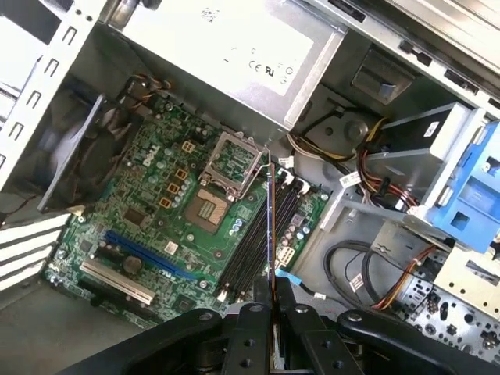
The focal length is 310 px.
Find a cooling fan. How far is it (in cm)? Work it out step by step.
Location: (76, 148)
Edge pixels: (41, 211), (105, 98)
Apparent size = sqrt((105 - 41)^2 + (211 - 98)^2) = 130 px
Real size: about 8.6 cm
Distance from the camera = focal length * real size / apparent size = 310 * 8.6 / 130 = 20.5 cm
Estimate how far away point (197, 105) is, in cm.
32.8
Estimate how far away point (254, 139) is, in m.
0.32
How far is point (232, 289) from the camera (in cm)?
35.1
